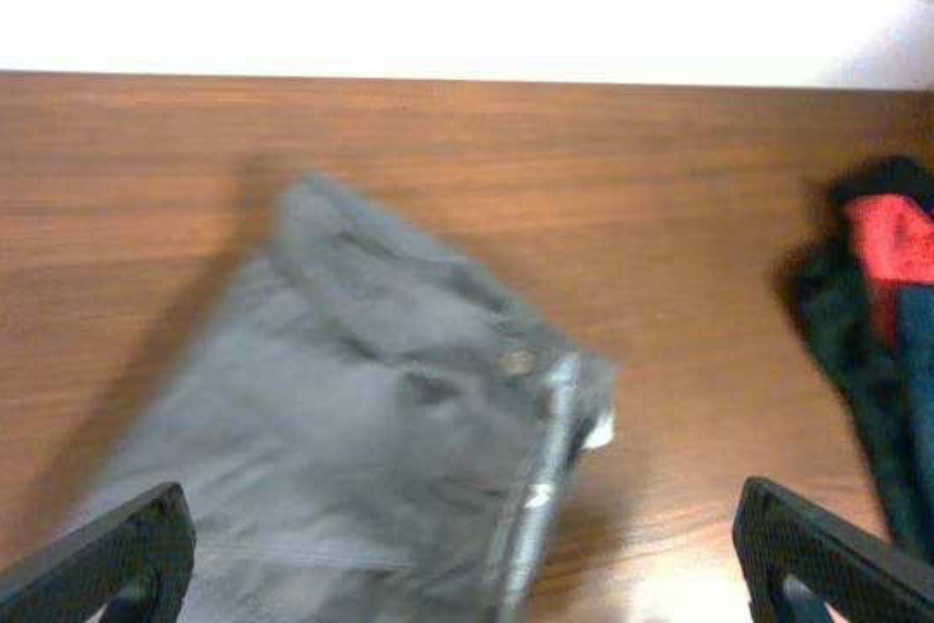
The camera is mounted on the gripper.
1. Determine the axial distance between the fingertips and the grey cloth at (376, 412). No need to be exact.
The grey cloth at (376, 412): 22 cm.
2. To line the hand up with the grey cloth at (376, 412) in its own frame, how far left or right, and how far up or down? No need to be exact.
Go 6 cm left and 14 cm down.
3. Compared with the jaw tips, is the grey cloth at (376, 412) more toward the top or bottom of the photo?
The grey cloth at (376, 412) is nearer the top of the photo than the jaw tips.
